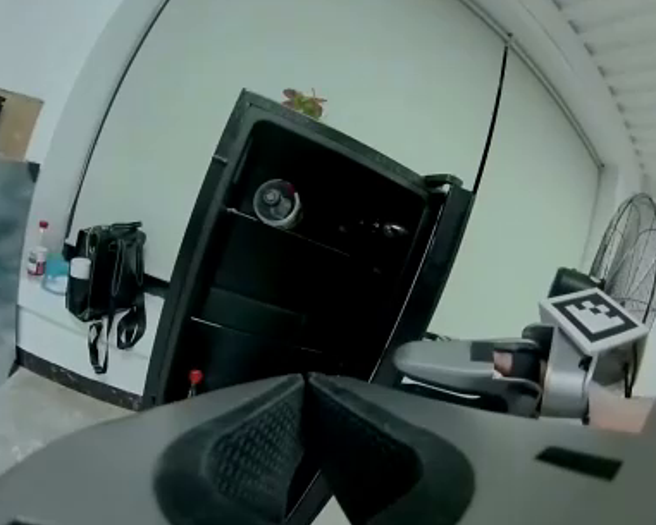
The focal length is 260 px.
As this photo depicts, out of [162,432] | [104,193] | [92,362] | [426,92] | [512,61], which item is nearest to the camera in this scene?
[162,432]

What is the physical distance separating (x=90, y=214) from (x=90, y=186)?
11.2 cm

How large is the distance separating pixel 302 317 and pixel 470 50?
1714 mm

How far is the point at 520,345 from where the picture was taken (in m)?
0.16

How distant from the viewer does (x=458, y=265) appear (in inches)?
54.88

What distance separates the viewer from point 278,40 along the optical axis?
2.818ft

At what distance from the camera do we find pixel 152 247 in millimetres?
885

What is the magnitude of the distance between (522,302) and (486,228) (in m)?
0.73

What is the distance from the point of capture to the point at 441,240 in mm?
418

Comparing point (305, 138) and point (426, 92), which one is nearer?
point (305, 138)

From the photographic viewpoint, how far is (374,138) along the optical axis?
1.08 meters

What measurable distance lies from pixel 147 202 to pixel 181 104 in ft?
1.35

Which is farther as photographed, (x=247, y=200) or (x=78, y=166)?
(x=78, y=166)

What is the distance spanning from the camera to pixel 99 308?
2.088 feet

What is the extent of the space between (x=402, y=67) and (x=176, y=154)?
1.09 metres

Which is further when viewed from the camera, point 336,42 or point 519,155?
point 519,155

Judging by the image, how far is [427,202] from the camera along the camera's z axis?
1.460 feet

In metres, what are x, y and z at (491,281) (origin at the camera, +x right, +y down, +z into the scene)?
(1.021, 0.124, 1.512)

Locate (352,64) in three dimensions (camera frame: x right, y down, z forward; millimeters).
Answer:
(125, -869, 975)

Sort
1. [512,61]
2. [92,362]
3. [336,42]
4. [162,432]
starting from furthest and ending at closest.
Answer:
[512,61]
[336,42]
[92,362]
[162,432]

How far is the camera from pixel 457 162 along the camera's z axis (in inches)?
49.29

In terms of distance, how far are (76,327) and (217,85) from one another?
106.0 centimetres

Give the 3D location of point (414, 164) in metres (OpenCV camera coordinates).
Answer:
(0.413, -0.459, 1.165)
